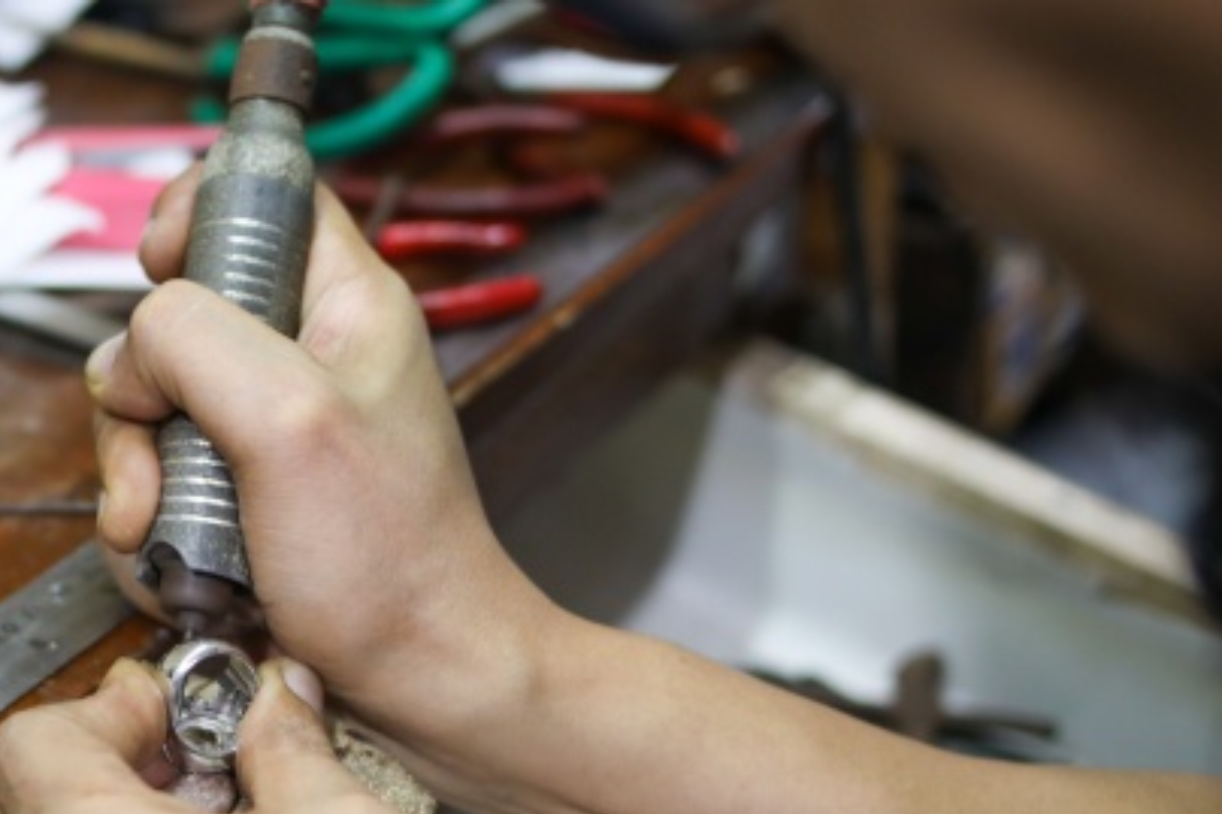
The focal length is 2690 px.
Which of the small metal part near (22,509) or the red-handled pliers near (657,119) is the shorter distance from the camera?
The small metal part
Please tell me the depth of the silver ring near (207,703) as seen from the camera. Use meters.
Around 0.607 m
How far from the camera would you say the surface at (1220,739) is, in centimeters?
Around 86.7 cm
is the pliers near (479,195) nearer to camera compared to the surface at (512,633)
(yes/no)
No
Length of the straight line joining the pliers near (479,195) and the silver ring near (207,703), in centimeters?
Around 25.5 cm
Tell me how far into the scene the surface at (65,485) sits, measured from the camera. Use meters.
Around 0.711 m
